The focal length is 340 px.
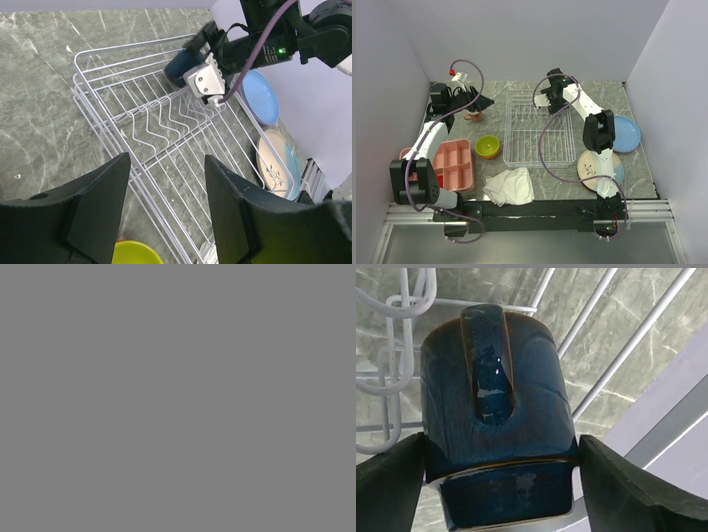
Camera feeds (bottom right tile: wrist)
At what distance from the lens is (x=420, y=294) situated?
0.565 feet

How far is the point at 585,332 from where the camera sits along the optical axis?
9.88 inches

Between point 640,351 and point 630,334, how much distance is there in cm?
3.1

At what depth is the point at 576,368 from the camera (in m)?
0.281

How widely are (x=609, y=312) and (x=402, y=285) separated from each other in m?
0.145

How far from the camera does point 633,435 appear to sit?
1.259 ft

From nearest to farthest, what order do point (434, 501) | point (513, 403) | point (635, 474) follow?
point (635, 474) < point (513, 403) < point (434, 501)

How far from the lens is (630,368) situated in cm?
31.8

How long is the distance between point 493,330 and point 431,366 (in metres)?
0.029

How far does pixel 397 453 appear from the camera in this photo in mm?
112

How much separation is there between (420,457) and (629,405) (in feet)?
0.949

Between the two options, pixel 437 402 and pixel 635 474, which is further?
pixel 437 402

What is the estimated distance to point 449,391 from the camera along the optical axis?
0.398ft

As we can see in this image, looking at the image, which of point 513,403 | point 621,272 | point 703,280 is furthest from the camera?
point 703,280

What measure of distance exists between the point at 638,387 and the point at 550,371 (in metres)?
0.243

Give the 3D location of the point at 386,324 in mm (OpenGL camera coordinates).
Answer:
(-76, 39, -174)

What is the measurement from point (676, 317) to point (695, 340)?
5.0 cm

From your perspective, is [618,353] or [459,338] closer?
[459,338]

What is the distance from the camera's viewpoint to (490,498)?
0.381 feet

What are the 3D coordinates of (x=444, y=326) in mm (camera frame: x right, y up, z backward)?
(-34, 28, -131)

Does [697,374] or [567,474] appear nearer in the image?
[567,474]

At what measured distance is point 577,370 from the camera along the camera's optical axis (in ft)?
0.936

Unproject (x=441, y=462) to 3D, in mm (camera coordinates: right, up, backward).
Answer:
(-31, -22, -117)
